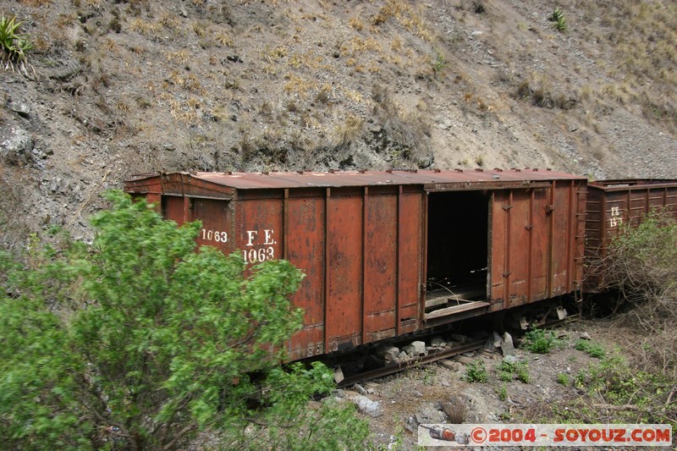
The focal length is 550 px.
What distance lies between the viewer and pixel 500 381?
30.5 ft

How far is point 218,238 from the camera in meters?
7.14

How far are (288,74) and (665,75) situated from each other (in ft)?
89.5

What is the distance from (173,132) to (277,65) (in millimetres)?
5840

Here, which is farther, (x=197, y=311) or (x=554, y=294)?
(x=554, y=294)

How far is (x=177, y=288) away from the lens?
13.3 ft

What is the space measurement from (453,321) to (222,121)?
30.0 ft

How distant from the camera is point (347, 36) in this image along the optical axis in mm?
22594

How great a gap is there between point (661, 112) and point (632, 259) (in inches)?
944

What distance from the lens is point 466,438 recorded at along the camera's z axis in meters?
7.16

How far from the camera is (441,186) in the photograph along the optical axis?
366 inches

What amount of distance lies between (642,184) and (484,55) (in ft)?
51.4

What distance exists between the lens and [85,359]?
4.01 meters

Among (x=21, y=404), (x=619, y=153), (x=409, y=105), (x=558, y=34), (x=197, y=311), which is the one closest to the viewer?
(x=21, y=404)

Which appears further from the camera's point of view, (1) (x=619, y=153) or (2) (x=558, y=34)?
(2) (x=558, y=34)

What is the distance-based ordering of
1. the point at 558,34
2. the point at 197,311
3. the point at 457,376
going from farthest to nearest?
the point at 558,34 → the point at 457,376 → the point at 197,311

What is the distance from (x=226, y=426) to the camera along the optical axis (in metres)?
4.21

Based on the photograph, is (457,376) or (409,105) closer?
(457,376)

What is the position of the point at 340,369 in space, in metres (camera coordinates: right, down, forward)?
(0.03, 2.21, 8.53)

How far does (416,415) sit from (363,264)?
88.7 inches

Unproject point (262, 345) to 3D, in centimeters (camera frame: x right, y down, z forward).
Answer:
(-92, 146, 673)

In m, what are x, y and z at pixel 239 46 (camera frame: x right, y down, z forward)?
(-3.44, -6.18, 19.20)

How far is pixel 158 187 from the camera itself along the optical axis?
27.0 feet
